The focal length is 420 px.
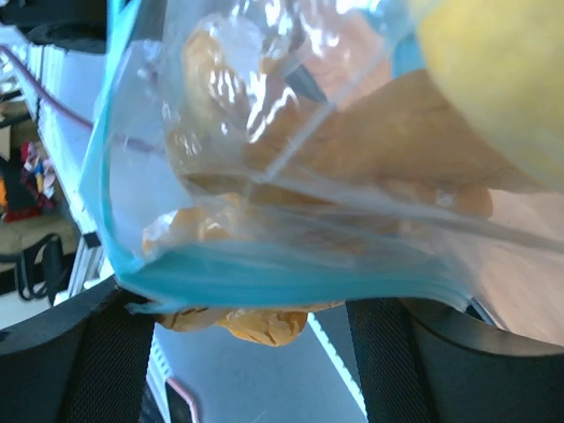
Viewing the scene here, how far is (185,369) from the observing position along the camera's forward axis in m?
0.533

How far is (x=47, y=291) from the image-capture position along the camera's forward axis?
2.386 m

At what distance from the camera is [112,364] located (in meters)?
0.077

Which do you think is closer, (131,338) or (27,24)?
(131,338)

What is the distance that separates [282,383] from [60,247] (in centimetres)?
254.4

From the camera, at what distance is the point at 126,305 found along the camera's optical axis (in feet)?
0.289

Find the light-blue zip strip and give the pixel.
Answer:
[273,282]

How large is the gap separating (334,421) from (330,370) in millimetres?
50

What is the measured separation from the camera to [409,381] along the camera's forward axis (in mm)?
68

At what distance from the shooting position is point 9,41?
10.76 inches

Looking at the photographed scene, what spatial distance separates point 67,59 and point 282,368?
0.582m

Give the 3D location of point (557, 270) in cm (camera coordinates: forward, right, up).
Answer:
(21.1, 13.5, -2.9)

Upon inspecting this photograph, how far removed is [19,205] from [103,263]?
9.717 ft

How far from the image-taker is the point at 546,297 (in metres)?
0.218

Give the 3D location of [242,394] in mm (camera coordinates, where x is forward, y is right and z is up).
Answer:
(453, -43, -198)

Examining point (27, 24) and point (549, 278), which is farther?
point (27, 24)

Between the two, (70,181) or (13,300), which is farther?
(13,300)

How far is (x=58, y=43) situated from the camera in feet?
0.963
